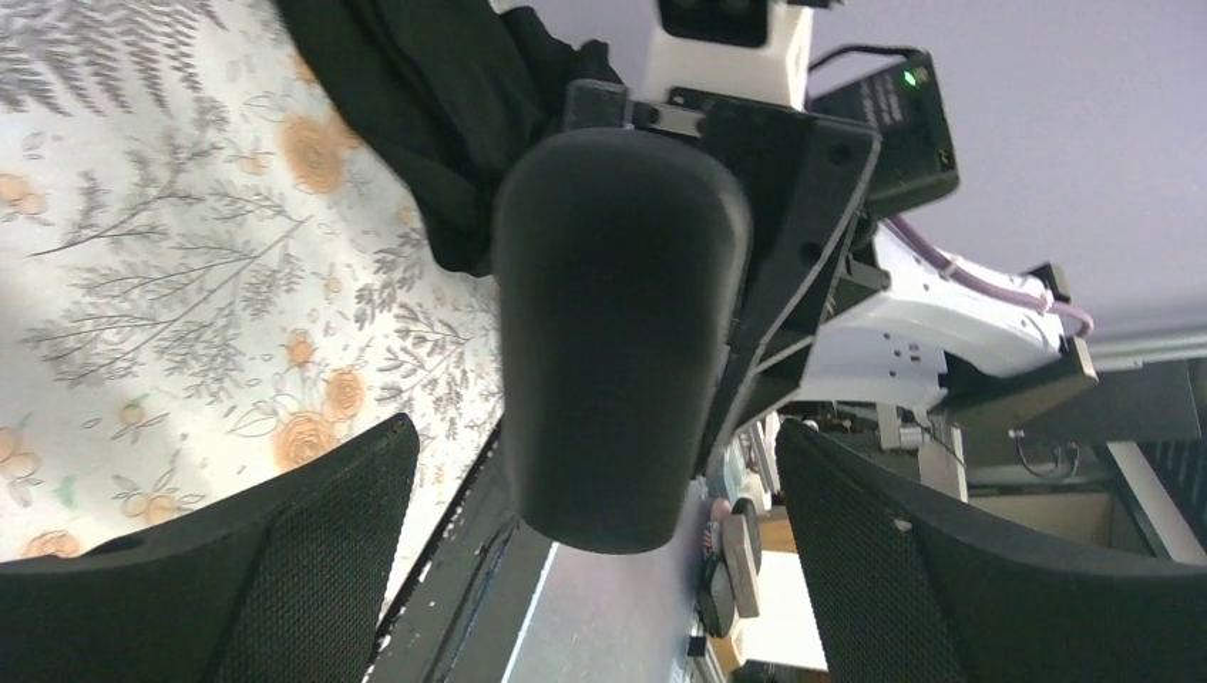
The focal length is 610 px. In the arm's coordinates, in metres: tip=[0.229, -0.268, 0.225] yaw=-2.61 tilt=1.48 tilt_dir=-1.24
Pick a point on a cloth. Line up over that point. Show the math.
Cloth: at (236, 313)
Spot straight below the gripper: (78, 506)
Error right in the image ~ 0.032 m
Error up in the image ~ 0.100 m
Image right, in the arm's axes = (cos(yaw), sin(yaw)) = (cos(-2.61), sin(-2.61)) = (-0.862, -0.507)
Image up, in the arm's axes = (-sin(yaw), cos(yaw)) = (0.507, -0.862)
Move = error right * image right + error up * image up = 0.032 * (-0.862, -0.507) + 0.100 * (0.507, -0.862) = (0.023, -0.102) m
New position = tip + move = (0.229, -0.268) + (0.023, -0.102) = (0.252, -0.370) m
Length of the move = sqrt(0.023**2 + (-0.102)**2) = 0.105 m
Lined up before moving (within 0.02 m)? 0.105 >= 0.02, so no
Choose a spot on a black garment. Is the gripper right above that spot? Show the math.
Black garment: at (446, 74)
Spot straight below the gripper: (78, 506)
Error right in the image ~ 0.095 m
Error up in the image ~ 0.323 m
Image right, in the arm's axes = (cos(yaw), sin(yaw)) = (cos(-2.61), sin(-2.61)) = (-0.862, -0.507)
Image up, in the arm's axes = (-sin(yaw), cos(yaw)) = (0.507, -0.862)
Move = error right * image right + error up * image up = 0.095 * (-0.862, -0.507) + 0.323 * (0.507, -0.862) = (0.082, -0.327) m
New position = tip + move = (0.229, -0.268) + (0.082, -0.327) = (0.311, -0.595) m
Length of the move = sqrt(0.082**2 + (-0.327)**2) = 0.337 m
Lined up (within 0.02 m)? 0.337 >= 0.02, so no
